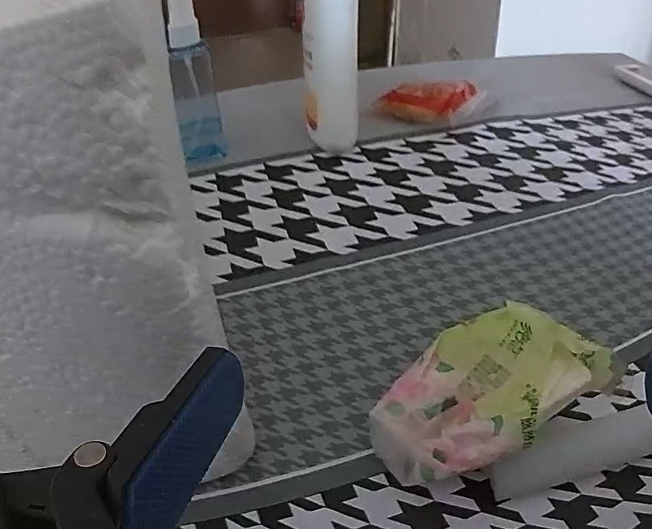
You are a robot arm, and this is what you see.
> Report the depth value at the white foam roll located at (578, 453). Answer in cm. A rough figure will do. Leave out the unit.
15
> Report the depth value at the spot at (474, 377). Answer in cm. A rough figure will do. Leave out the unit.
17
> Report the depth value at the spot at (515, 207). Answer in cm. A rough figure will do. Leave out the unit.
29
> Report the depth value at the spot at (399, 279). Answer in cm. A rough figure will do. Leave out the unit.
25
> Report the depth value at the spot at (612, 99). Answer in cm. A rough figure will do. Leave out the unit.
42
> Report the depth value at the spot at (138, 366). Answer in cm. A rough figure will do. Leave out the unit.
12
